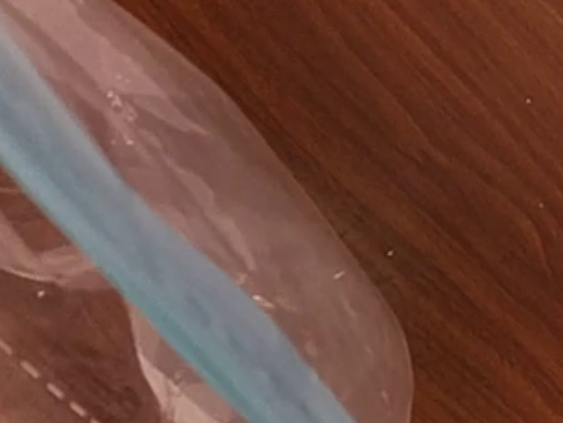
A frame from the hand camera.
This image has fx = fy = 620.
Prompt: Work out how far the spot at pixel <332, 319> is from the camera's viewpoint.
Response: 280 mm

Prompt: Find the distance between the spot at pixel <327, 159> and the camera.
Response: 295 mm

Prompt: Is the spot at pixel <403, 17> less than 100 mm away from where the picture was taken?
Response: nope

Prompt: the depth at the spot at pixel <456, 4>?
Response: 328 mm

